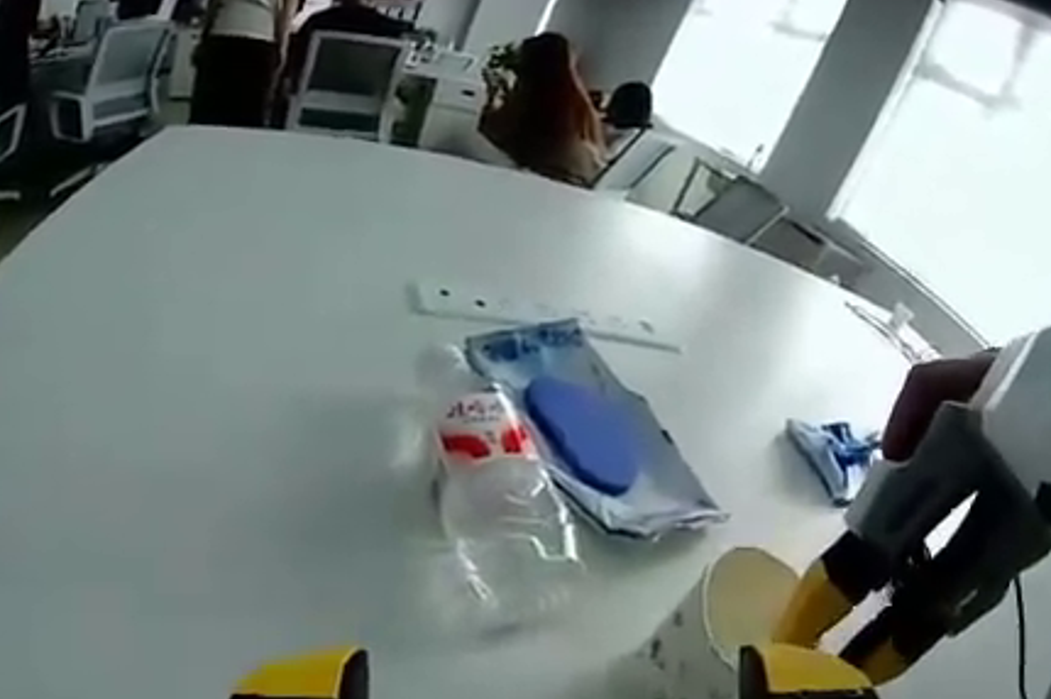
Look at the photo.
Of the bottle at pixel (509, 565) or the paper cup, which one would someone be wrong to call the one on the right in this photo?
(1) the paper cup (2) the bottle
2
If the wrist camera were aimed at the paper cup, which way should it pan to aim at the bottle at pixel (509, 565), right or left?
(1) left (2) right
1
